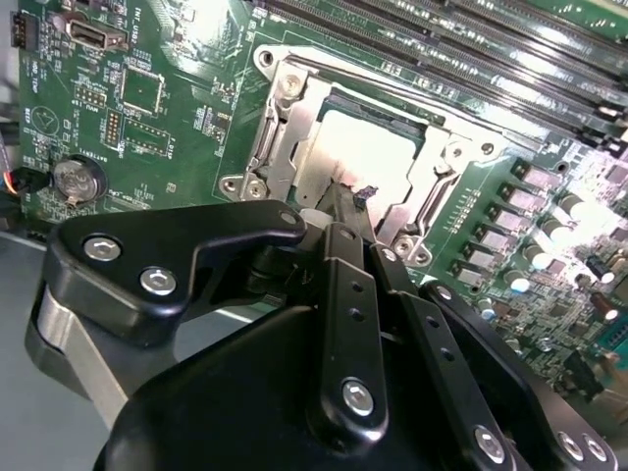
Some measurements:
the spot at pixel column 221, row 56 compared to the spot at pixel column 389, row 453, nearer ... the spot at pixel column 389, row 453
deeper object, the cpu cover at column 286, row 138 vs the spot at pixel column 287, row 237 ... the cpu cover at column 286, row 138
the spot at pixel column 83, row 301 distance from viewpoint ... 68mm
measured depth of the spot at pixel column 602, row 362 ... 197mm
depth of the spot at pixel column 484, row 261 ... 173mm
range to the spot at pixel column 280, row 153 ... 158mm
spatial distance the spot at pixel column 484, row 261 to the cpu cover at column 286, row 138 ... 103mm
